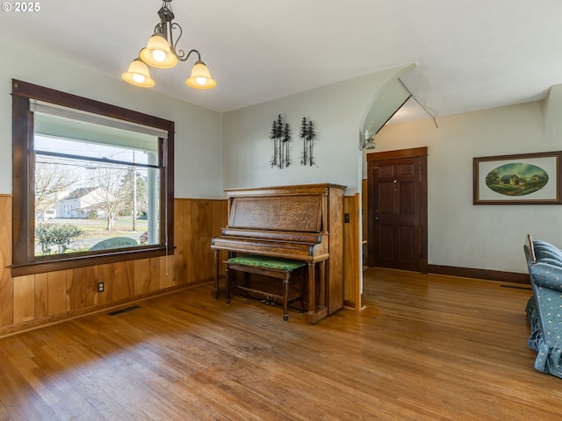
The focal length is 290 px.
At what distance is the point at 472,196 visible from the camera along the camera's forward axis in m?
4.65

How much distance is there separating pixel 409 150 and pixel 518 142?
4.94 ft

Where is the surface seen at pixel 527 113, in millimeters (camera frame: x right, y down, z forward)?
(3576, -1409, 4223)

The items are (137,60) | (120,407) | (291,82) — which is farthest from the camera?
(291,82)

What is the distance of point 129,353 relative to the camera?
7.54 feet

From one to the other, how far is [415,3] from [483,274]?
4128 mm

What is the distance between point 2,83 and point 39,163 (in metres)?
0.73

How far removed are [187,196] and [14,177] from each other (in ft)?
6.10

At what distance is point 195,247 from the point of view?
424 centimetres

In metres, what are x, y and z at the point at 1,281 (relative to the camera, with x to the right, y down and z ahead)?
(-2.49, 0.63, 2.59)

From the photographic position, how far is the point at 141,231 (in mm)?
3730

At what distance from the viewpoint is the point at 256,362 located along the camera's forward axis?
2.16 meters

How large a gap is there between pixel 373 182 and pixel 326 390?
14.2 ft

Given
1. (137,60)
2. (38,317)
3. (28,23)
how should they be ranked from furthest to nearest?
(38,317)
(28,23)
(137,60)

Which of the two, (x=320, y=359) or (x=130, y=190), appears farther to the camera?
(x=130, y=190)

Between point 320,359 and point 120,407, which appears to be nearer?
point 120,407

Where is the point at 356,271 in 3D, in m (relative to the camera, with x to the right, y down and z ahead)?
(0.84, 0.69, 3.27)

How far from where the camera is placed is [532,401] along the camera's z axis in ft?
5.65

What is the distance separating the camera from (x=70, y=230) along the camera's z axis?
310cm

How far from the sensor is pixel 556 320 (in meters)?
1.99

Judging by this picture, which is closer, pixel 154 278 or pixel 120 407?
pixel 120 407

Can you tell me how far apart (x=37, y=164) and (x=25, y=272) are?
1034mm

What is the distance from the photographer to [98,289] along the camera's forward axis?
3.22m
